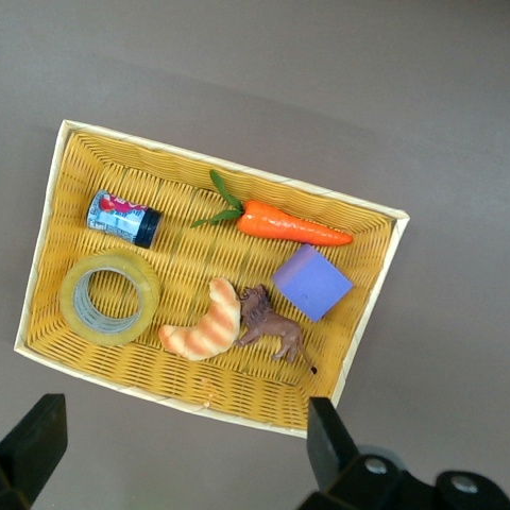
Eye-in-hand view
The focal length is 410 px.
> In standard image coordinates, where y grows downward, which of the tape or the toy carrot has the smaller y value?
the toy carrot
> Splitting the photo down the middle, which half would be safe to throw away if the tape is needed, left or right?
right
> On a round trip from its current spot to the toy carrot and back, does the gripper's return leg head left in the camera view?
yes
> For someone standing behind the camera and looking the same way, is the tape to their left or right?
left
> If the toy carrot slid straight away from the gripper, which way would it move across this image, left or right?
right
